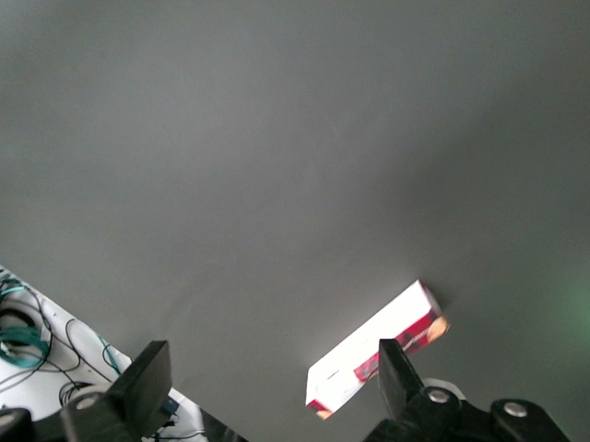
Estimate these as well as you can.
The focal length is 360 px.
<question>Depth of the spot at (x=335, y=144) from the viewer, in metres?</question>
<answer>0.508 metres</answer>
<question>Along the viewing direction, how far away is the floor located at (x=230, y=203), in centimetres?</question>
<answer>54.5 centimetres</answer>
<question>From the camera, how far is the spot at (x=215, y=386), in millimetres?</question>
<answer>673 millimetres</answer>
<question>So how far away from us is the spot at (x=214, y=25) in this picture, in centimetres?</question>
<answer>46.7 centimetres</answer>
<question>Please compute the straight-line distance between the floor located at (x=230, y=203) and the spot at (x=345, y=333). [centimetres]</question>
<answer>29.1 centimetres</answer>
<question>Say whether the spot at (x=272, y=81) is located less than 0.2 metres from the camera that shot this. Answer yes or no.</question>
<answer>no</answer>
